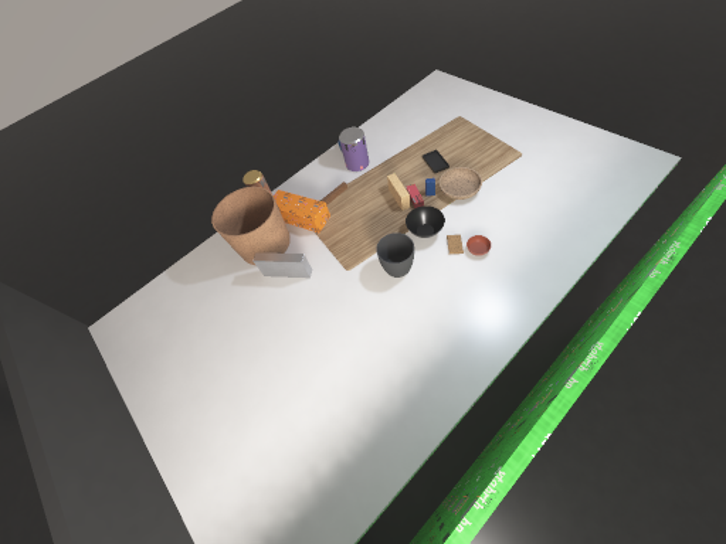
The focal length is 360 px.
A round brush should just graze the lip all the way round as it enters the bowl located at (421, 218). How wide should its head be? 96 millimetres.
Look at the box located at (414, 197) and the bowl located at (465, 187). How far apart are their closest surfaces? 54 millimetres.
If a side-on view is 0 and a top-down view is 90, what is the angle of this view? 57 degrees.
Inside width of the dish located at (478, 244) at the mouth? 54 millimetres.
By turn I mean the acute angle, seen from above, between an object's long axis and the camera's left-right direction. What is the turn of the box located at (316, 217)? 26 degrees.
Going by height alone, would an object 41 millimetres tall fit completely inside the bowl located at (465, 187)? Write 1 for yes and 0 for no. 0
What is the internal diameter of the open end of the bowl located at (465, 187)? 104 millimetres.
